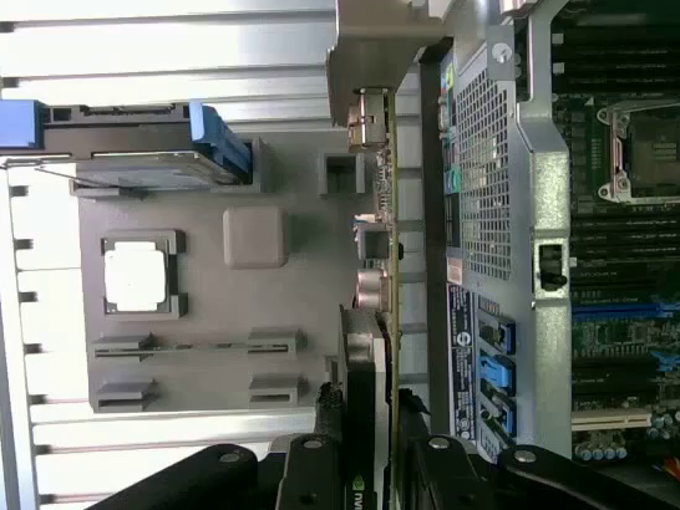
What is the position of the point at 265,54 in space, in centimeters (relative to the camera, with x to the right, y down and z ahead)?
(-4.3, -11.6, 28.3)

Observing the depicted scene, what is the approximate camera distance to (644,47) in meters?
0.267

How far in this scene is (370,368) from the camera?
5.27 inches

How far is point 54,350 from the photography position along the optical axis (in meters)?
0.288

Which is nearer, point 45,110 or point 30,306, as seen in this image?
point 45,110

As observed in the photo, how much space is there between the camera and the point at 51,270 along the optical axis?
0.282 m

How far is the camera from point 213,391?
28.7 centimetres

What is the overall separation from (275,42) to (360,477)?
0.240 m

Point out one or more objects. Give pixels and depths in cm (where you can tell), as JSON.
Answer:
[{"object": "gpu", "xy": [387, 253], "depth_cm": 14.8}, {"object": "open computer case", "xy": [510, 141]}, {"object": "hard drive", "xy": [136, 153]}, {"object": "grey holder tray", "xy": [260, 315], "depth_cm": 28.7}]

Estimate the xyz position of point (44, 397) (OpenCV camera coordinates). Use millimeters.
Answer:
(-176, 85, 290)

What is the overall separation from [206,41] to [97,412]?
223 mm

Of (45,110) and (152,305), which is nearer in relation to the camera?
(45,110)

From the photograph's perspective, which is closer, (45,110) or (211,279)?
(45,110)

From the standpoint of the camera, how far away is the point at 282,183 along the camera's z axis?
0.283m

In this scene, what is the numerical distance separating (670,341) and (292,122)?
9.91 inches

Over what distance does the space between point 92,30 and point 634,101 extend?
309mm

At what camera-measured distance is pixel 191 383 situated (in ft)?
0.940

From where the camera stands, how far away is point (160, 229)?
0.925ft
